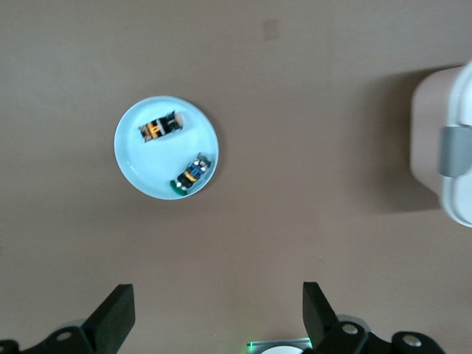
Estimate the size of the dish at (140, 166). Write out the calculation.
True span ~ 18.6 cm
Opposite edges: (114, 147), (218, 147)
Span in pixels = 218 - 114 = 104 px
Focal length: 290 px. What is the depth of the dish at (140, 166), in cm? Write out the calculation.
Depth = focal length * true span / span in pixels = 290 * 18.6 / 104 = 51.9 cm
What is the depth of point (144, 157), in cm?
52.9
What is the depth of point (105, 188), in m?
0.55
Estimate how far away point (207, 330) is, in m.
0.65
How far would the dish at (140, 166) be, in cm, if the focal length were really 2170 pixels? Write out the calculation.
Depth = focal length * true span / span in pixels = 2170 * 18.6 / 104 = 388.1 cm
